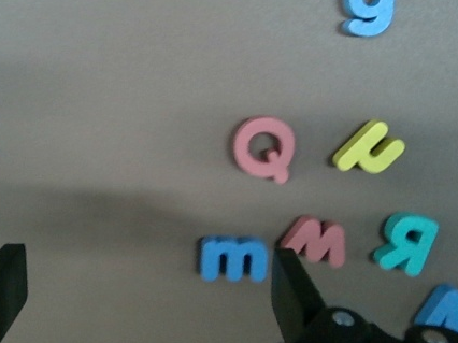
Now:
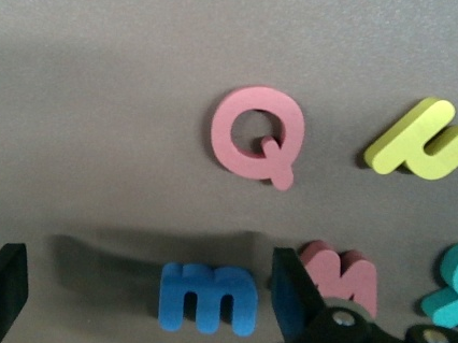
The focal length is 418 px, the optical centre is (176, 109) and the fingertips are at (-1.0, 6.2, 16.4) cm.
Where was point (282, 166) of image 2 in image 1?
[281, 167]
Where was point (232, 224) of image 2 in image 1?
[249, 206]
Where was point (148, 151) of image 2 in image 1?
[192, 160]
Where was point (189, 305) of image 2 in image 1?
[222, 263]
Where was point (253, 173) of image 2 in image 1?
[262, 173]
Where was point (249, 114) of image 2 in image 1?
[259, 135]
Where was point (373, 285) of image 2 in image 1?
[342, 243]
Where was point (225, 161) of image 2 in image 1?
[244, 166]
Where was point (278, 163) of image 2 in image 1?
[278, 166]
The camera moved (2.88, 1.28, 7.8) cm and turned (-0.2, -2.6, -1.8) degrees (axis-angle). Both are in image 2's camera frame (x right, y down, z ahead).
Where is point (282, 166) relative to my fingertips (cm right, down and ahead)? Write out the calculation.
In image 1: (281, 167)
Lens distortion: small
Corrected for the turn = (281, 167) rotated by (0.2, 2.6, 1.8) degrees = (299, 170)
Disparity in x = 299 - 282 = 17 px
Pixels from centre = 299 - 176 = 123 px
Depth = (focal length * move right - pixels from centre * move ahead) / disparity = (418 * 2.88 - 123 * 7.8) / 17 = (1203.84 - 959.4) / 17 = 244.44 / 17 = 14.4 cm
Right of the camera = (x - centre x) * depth / focal length = (282 - 176) * 14.4 / 418 = 3.7 cm
Down from the camera = (y - centre y) * depth / focal length = (166 - 109) * 14.4 / 418 = 2.0 cm
Offset = (right, down, depth) - fingertips = (3.7, 2.0, 14.4) - (-1.0, 6.2, 16.4) = (4.7, -4.2, -2.0) cm
Between the fingers? no
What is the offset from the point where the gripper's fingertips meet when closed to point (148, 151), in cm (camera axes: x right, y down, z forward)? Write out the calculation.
In image 1: (192, 160)
Lens distortion: small
Corrected for the turn = (192, 160) rotated by (0.2, 2.6, 1.8) degrees = (209, 159)
Disparity in x = 209 - 148 = 61 px
Pixels from centre = 209 - 176 = 33 px
Depth = (focal length * move right - pixels from centre * move ahead) / disparity = (418 * 2.88 - 33 * 7.8) / 61 = (1203.84 - 257.4) / 61 = 946.44 / 61 = 15.5 cm
Right of the camera = (x - centre x) * depth / focal length = (148 - 176) * 15.5 / 418 = -1.0 cm
Down from the camera = (y - centre y) * depth / focal length = (151 - 109) * 15.5 / 418 = 1.6 cm
Offset = (right, down, depth) - fingertips = (-1.0, 1.6, 15.5) - (-1.0, 6.2, 16.4) = (0.0, -4.6, -0.9) cm
Between the fingers? no
